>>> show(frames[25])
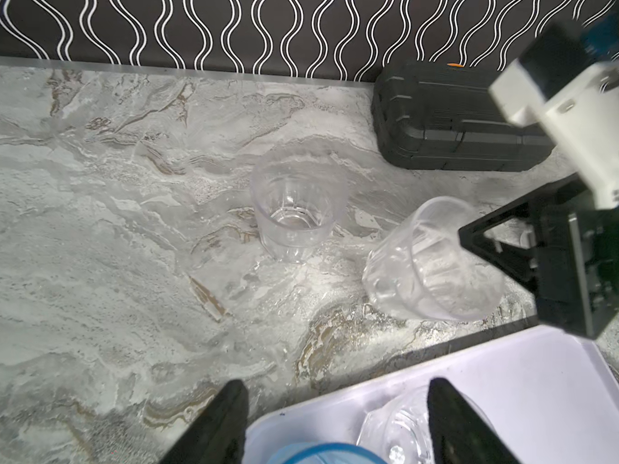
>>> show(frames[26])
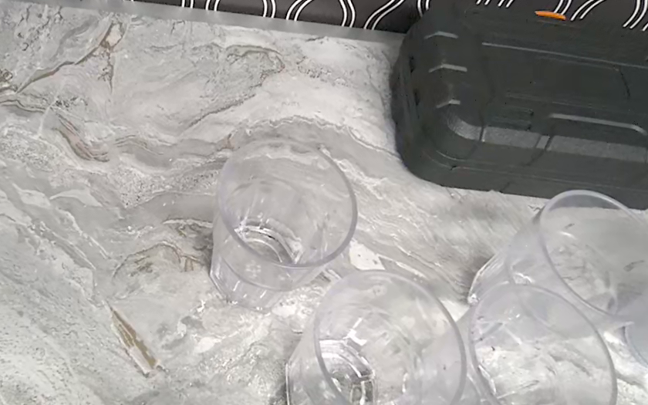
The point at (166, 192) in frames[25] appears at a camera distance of 0.34 metres.
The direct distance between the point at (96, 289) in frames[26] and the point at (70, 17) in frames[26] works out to 0.25 metres.
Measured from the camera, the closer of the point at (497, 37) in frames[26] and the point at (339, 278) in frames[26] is the point at (339, 278) in frames[26].
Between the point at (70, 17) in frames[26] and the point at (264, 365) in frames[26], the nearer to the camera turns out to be the point at (264, 365) in frames[26].
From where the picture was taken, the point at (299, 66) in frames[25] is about 0.48 metres away.
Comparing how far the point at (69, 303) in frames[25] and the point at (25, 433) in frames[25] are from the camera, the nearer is the point at (25, 433) in frames[25].
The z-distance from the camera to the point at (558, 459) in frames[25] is 0.27 metres.
